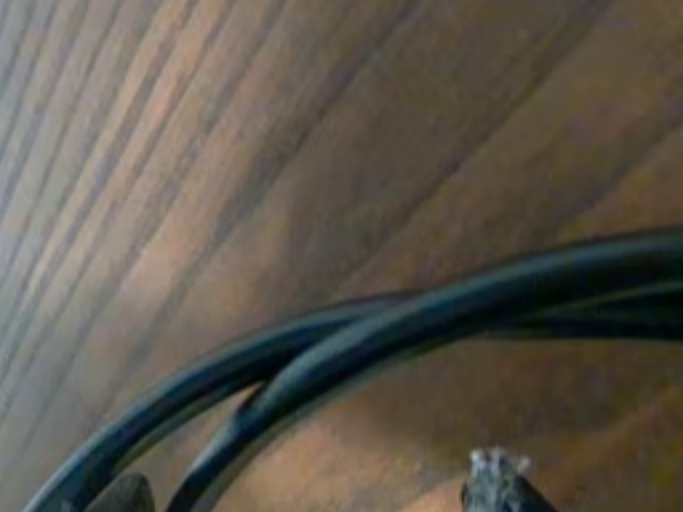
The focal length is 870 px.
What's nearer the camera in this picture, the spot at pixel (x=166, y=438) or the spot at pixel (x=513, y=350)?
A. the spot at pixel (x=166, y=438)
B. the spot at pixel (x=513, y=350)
B.
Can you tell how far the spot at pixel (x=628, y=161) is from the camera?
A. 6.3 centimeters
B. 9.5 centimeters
B.
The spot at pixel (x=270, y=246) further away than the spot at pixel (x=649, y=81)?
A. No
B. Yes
B.
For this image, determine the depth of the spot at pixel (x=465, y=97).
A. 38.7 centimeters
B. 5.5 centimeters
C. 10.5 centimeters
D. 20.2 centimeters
C.
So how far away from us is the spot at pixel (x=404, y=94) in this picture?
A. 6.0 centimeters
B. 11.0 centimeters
B.
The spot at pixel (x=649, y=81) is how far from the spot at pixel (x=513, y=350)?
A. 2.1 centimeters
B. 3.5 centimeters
B.
